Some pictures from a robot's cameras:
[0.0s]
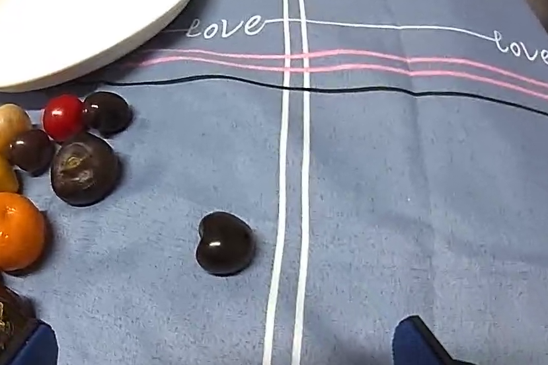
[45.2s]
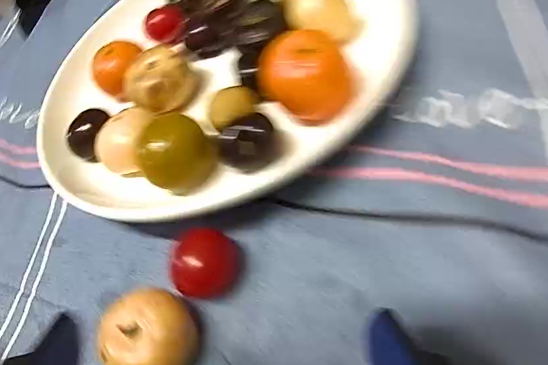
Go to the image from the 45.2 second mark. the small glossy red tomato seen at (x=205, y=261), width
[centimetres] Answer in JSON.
{"answer_cm": 3.3}

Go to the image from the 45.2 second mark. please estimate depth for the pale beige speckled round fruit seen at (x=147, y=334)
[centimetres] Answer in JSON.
{"answer_cm": 16.4}

